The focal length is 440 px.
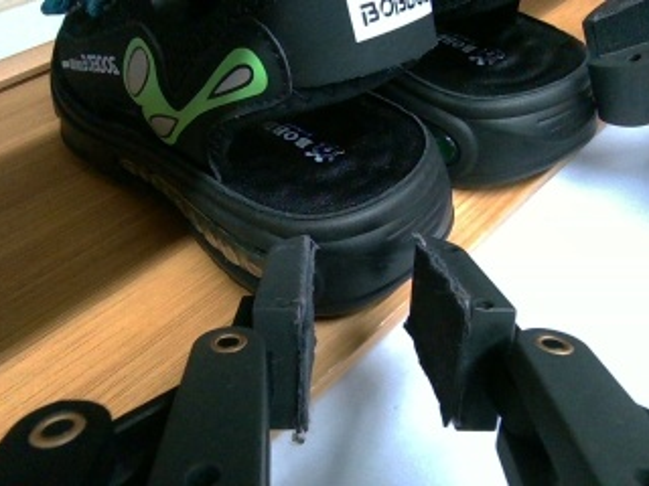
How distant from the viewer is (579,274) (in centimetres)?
14.1

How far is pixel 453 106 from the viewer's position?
136mm

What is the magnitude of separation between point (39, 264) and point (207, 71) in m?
0.100

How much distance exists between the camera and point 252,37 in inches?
3.09

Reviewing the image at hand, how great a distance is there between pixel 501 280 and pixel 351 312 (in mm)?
53

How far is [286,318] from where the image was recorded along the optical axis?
0.068 metres

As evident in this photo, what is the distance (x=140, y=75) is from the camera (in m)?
0.100

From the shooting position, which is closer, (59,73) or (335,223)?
(335,223)

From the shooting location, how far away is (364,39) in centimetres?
7.8

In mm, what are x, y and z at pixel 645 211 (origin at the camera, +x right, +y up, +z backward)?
(114, 11, -156)

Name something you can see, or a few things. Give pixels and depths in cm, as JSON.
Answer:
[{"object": "bottom shelf", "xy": [17, 304], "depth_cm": 13.5}]

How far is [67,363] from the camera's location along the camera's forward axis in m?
0.123

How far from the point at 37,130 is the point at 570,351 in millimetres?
211

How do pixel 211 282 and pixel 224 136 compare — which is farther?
pixel 211 282

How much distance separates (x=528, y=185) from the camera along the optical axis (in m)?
0.152

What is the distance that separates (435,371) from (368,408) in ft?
0.141

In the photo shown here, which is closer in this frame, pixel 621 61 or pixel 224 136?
pixel 224 136

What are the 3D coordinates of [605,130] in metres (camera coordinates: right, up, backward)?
(0.117, 0.047, -0.182)
